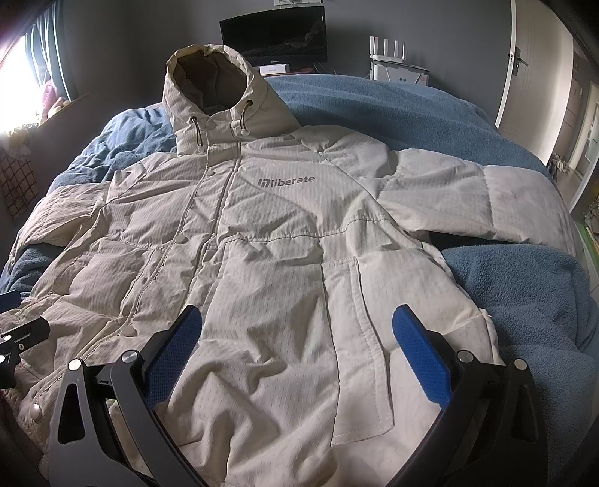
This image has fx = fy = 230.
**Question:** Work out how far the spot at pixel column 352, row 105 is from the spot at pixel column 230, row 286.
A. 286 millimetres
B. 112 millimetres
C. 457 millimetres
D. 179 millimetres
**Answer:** C

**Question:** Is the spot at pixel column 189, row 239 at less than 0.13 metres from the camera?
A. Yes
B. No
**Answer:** B

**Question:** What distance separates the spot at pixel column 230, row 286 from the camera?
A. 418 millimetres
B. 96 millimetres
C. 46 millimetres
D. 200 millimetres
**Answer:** D

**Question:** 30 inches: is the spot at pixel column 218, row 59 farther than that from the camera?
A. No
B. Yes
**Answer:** A

